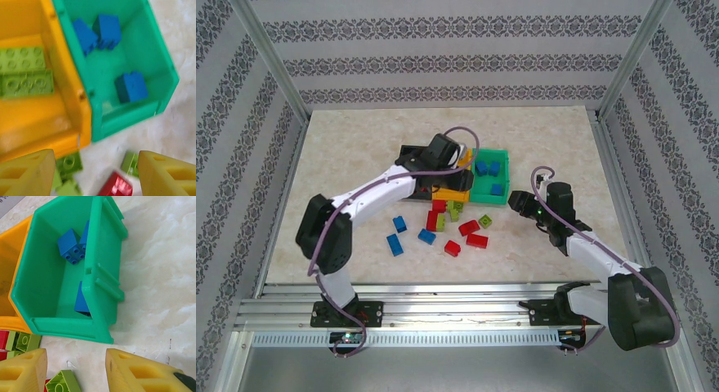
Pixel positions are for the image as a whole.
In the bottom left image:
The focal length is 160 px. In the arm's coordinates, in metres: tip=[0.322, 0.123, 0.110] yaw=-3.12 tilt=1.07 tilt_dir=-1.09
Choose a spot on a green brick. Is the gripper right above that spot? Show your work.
Green brick: at (63, 381)
Spot straight below the gripper: (137, 362)
Error right in the picture ≈ -0.090 m
Error up in the picture ≈ -0.018 m
Picture right, in the arm's axes = (cos(yaw), sin(yaw)) = (cos(-3.12), sin(-3.12)) = (-1.000, -0.022)
Picture up, in the arm's axes = (-sin(yaw), cos(yaw)) = (0.022, -1.000)
Move = error right · picture right + error up · picture up = -0.090 · (-1.000, -0.022) + (-0.018) · (0.022, -1.000) = (0.090, 0.020) m
Target = tip + move = (0.322, 0.123) + (0.090, 0.020) = (0.412, 0.143) m
Distance to move = √(0.090² + 0.020²) = 0.092 m
Lined up (within 0.02 m)? 0.092 ≥ 0.02, so no
